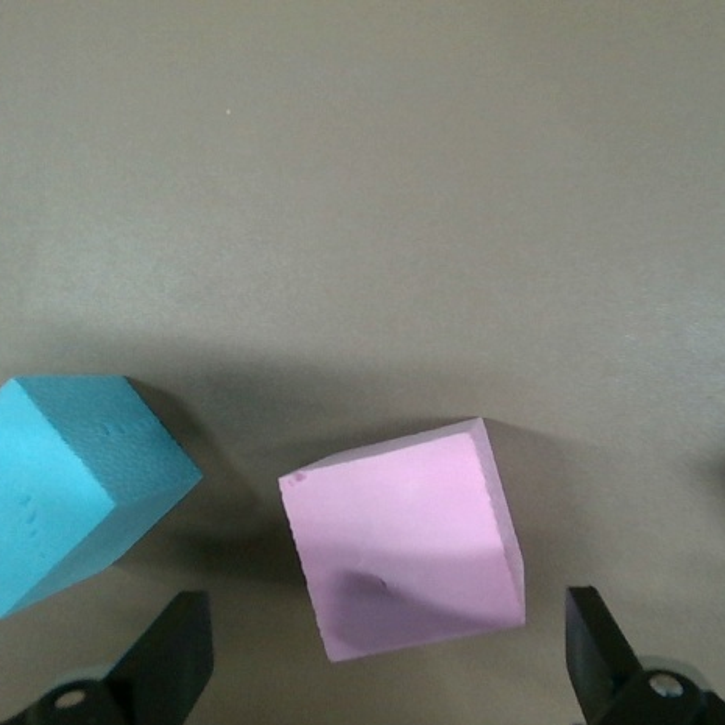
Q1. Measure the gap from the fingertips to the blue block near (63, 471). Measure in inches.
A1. 4.8 in

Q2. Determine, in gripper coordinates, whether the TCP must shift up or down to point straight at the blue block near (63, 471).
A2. Up

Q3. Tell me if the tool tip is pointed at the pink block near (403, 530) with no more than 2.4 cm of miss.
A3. Yes

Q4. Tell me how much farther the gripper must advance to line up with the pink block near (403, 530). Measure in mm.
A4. 20 mm

